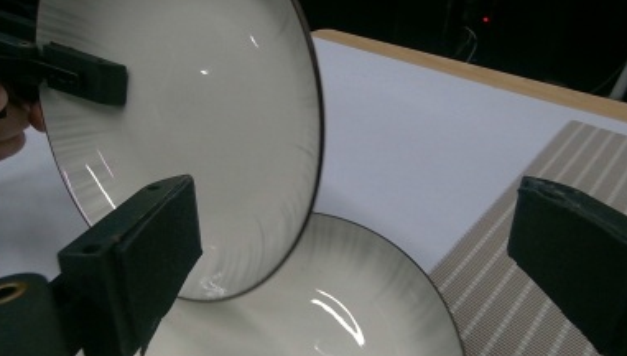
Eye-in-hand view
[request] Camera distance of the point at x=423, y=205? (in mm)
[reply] 277mm
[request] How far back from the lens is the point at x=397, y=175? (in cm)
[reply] 31cm
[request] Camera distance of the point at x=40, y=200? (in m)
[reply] 0.31m
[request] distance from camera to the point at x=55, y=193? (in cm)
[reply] 31cm
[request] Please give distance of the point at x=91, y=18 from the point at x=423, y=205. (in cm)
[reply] 24cm
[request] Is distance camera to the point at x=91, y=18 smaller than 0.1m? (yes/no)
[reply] No
